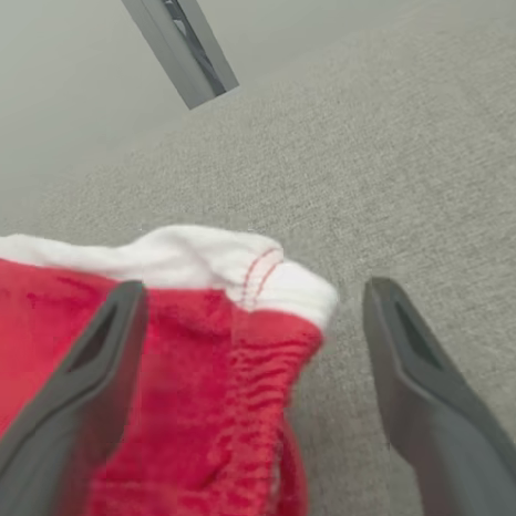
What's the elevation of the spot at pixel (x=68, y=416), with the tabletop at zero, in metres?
0.061 m
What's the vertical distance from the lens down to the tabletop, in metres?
0.112 m
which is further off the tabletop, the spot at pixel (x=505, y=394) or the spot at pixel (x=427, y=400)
the spot at pixel (x=427, y=400)
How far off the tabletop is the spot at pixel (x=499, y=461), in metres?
0.041 m
